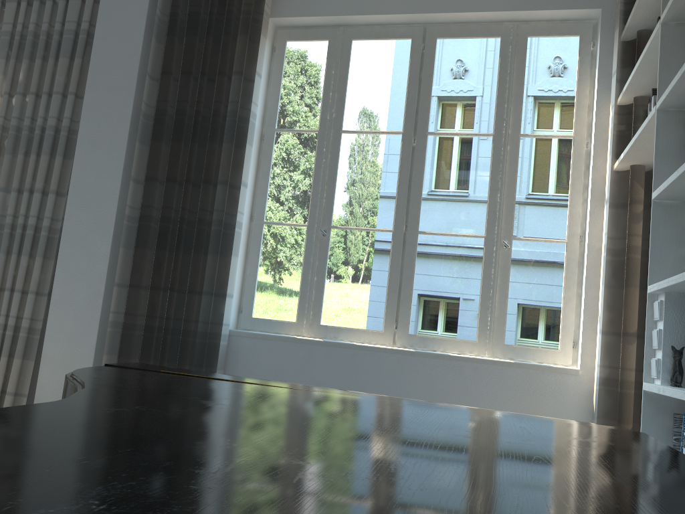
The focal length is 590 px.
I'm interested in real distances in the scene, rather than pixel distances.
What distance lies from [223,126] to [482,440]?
3.16 m

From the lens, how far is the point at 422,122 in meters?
3.57

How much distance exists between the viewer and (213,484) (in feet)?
1.71

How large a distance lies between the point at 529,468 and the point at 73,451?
53cm

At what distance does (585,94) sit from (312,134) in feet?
5.30

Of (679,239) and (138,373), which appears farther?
(679,239)

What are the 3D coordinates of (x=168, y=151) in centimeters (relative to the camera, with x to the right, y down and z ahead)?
(-112, -72, 381)

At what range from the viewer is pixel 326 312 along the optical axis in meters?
3.55

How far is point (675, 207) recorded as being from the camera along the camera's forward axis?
2.30 meters

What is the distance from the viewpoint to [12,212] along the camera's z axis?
3.95 metres

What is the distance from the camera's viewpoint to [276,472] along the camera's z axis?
0.59 meters

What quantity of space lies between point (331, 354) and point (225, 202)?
1.11m

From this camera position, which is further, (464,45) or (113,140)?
(113,140)

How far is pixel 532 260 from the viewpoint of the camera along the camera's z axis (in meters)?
3.32

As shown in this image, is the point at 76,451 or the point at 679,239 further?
the point at 679,239

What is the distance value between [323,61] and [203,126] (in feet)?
2.85

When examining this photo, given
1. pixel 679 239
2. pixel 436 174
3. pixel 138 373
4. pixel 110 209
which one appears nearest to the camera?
pixel 138 373

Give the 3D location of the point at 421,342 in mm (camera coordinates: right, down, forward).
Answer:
(450, 445, 3393)

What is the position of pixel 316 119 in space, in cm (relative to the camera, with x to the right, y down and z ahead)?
(-17, -91, 374)

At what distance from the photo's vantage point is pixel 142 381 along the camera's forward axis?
1.27m

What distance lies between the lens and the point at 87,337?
365 cm

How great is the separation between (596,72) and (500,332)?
155 cm

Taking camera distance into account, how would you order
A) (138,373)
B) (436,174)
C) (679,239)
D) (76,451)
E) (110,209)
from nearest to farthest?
(76,451)
(138,373)
(679,239)
(436,174)
(110,209)
